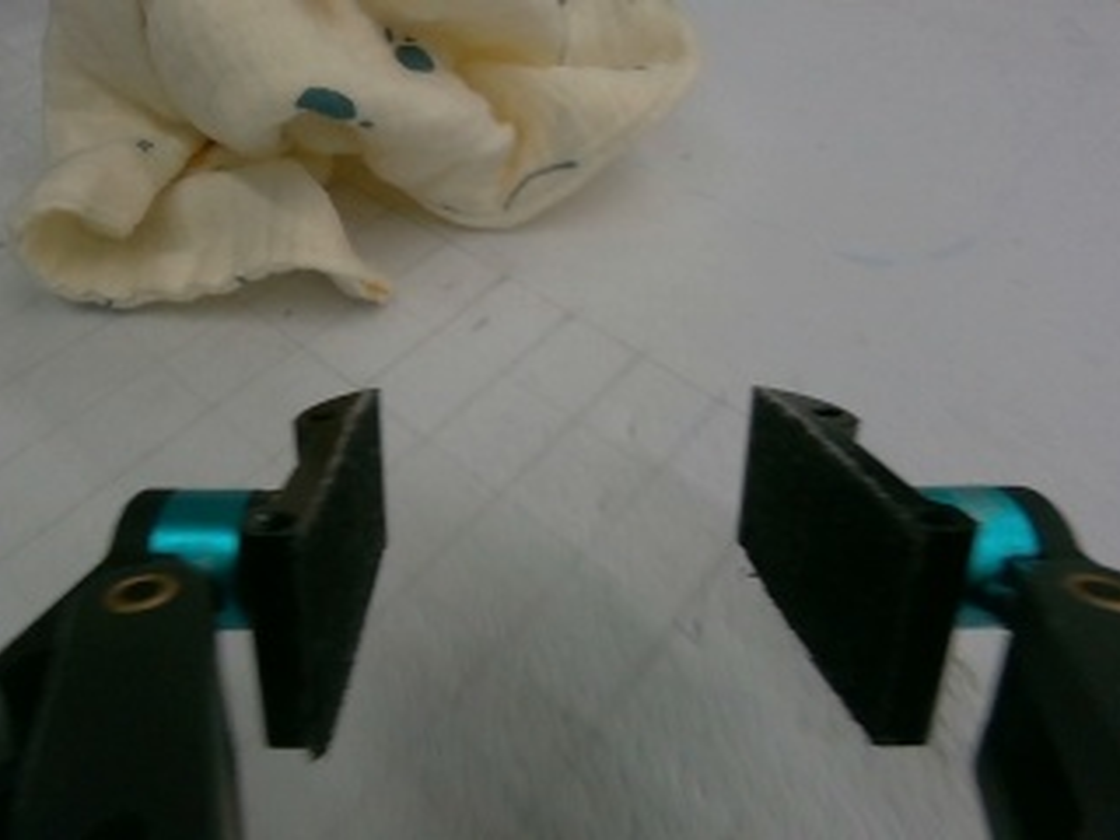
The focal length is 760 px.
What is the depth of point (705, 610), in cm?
13.1
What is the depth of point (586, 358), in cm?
16.7
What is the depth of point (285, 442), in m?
0.153
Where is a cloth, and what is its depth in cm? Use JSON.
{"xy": [484, 96], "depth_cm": 17.9}
